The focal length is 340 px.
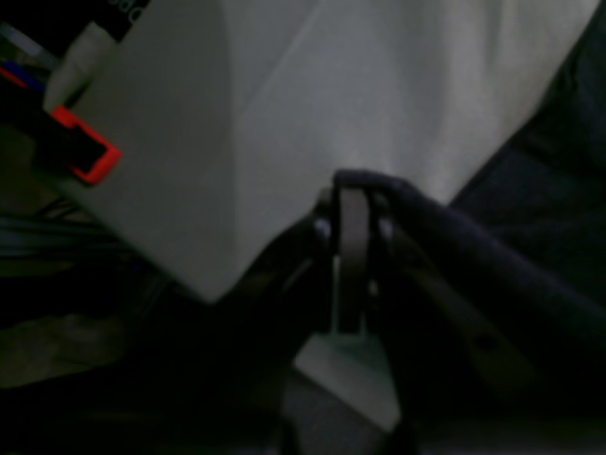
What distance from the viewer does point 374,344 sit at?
0.20 m

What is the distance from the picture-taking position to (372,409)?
0.20 metres

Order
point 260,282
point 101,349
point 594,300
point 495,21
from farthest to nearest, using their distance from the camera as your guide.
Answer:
point 101,349 > point 495,21 > point 594,300 > point 260,282

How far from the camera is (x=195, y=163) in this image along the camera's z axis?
23.7cm

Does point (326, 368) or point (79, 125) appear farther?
point (79, 125)

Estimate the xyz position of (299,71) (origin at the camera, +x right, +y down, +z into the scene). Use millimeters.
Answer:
(-2, -104, 232)

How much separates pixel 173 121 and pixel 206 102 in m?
0.03

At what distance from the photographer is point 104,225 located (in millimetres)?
245

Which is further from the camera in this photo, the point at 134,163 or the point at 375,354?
the point at 134,163

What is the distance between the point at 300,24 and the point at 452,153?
135 mm

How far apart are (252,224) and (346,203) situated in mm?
127

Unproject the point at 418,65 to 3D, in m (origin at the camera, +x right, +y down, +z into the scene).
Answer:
(0.076, -0.105, 0.216)

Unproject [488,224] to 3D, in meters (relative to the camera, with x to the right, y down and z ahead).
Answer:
(0.111, -0.002, 0.194)

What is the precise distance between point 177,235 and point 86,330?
1.06 meters

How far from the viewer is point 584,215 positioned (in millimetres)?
181

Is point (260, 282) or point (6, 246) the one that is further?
point (6, 246)

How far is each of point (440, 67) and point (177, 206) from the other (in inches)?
7.64

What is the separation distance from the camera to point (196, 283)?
0.742 feet

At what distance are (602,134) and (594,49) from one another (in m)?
0.06

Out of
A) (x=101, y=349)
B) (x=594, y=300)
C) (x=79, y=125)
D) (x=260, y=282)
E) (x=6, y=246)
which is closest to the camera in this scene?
(x=260, y=282)

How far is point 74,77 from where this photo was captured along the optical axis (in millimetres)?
268

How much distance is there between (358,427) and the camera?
200 mm

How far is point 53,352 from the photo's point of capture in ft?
3.61
